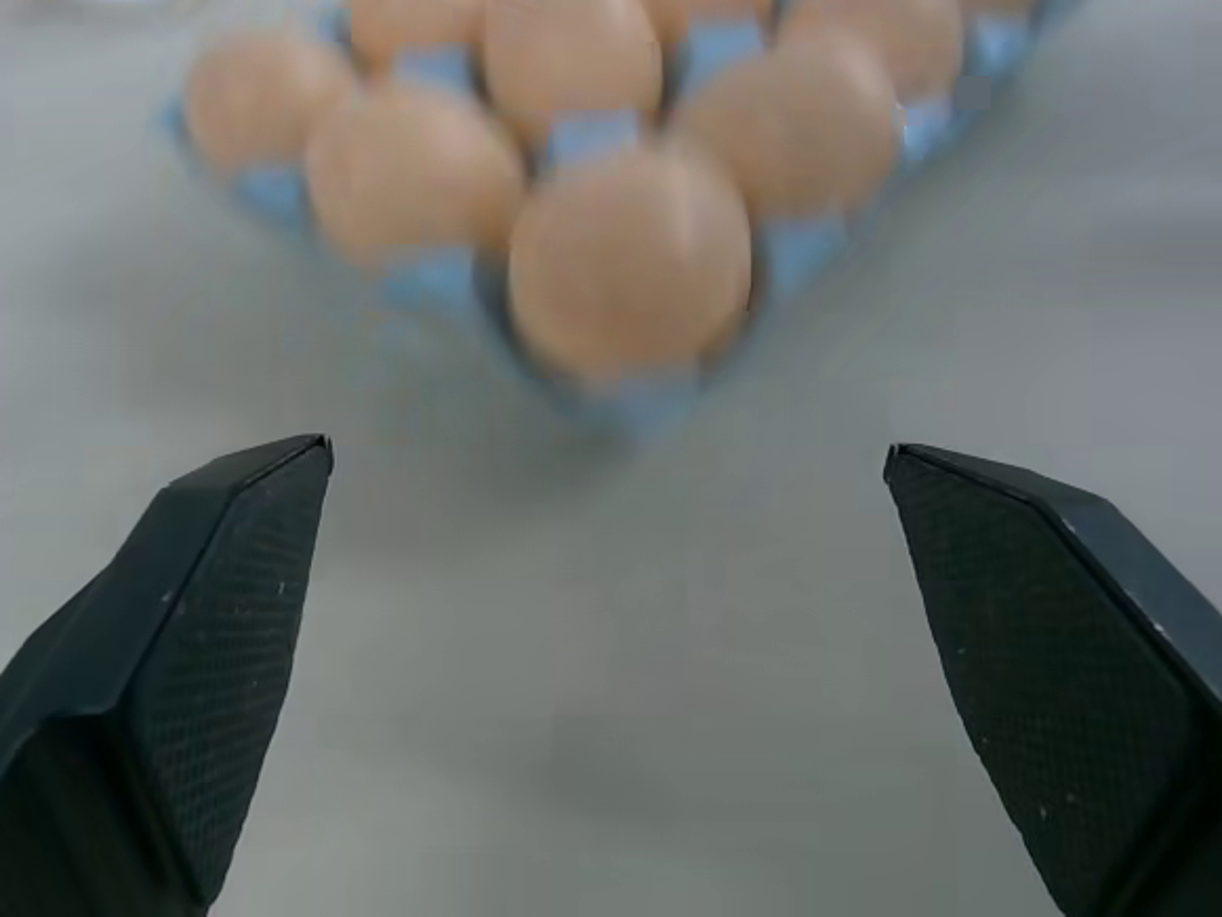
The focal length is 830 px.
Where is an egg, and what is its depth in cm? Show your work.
Location: (629, 245)
Edges: (507, 294), (749, 235)
Size in the image = √((749 − 507)² + (294 − 235)²) = 249 px
Real size ≈ 4.3 cm
Depth = focal length × real size / size in the image = 830 × 4.3 / 249 = 14.3 cm
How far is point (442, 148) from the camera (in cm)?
15.5
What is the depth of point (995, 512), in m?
0.078
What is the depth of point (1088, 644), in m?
0.065
